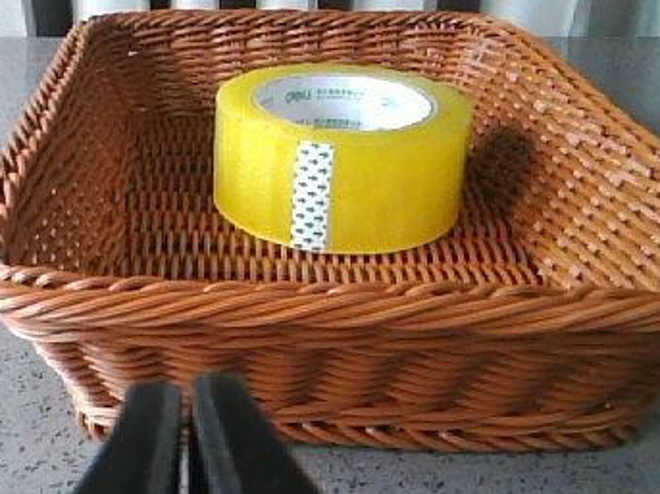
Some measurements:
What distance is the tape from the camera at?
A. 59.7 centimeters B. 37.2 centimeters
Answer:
B
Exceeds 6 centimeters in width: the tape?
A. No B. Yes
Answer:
B
